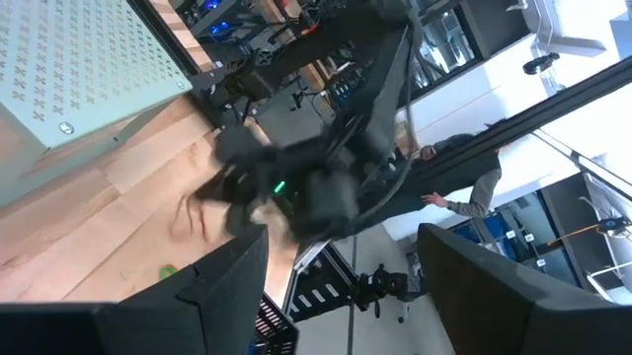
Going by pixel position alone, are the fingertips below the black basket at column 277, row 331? No.
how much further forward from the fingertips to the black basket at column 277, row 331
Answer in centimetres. It's 28.3 cm.
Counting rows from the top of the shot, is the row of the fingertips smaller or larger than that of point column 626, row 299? The row number is smaller for the fingertips.
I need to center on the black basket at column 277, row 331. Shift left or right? Left, as far as I can tell.
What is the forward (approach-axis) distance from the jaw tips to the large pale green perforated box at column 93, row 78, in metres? I'd say 0.192 m.
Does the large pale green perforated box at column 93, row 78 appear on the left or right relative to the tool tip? Looks like left.
